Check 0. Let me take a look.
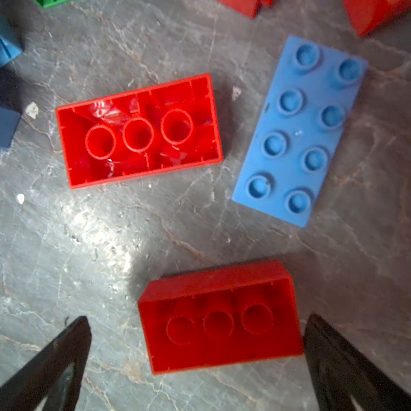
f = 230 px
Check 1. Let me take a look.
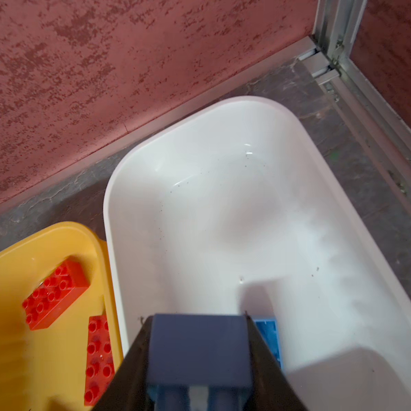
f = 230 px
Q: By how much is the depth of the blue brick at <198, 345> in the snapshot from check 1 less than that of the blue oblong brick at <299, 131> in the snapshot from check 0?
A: 21mm
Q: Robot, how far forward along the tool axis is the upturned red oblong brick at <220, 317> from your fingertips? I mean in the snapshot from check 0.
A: about 7mm
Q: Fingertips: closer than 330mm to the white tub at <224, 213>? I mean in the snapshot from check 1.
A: yes
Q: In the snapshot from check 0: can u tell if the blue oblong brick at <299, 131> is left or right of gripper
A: right
